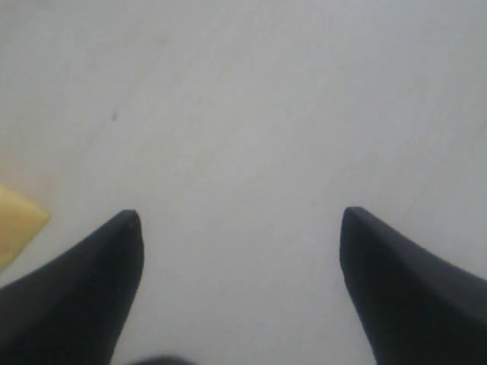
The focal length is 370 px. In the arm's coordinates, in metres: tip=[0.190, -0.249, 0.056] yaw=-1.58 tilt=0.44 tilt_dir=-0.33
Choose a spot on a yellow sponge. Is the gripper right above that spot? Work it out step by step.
Yellow sponge: pixel (16, 221)
Where the gripper would land: (224, 236)
Gap right in the image ≈ -0.094 m
Gap up in the image ≈ 0.009 m
Image right, in the arm's axes = (cos(yaw), sin(yaw)) = (cos(-1.58), sin(-1.58)) = (-0.009, -1.000)
Image up, in the arm's axes = (-sin(yaw), cos(yaw)) = (1.000, -0.009)
Move = gap right · image right + gap up · image up = -0.094 · (-0.009, -1.000) + 0.009 · (1.000, -0.009) = (0.010, 0.094) m
Target = tip + move = (0.190, -0.249) + (0.010, 0.094) = (0.200, -0.155) m
Length of the move = √(0.010² + 0.094²) = 0.095 m
Lined up (within 0.02 m)? 0.095 ≥ 0.02, so no
